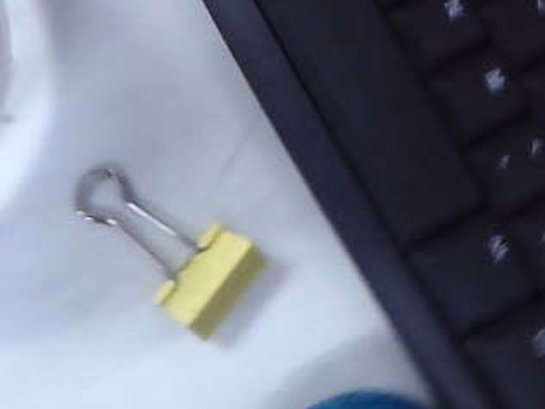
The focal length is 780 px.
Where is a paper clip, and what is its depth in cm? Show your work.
Location: (199, 290)
Opposite edges: (81, 178), (237, 298)
Size in pixels = sqrt((237 - 81)^2 + (298 - 178)^2) = 197 px
Physical size: about 5.0 cm
Depth = focal length * physical size / size in pixels = 780 * 5.0 / 197 = 19.8 cm
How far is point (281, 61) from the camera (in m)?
0.191
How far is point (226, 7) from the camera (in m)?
0.196
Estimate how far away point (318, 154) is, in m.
0.192
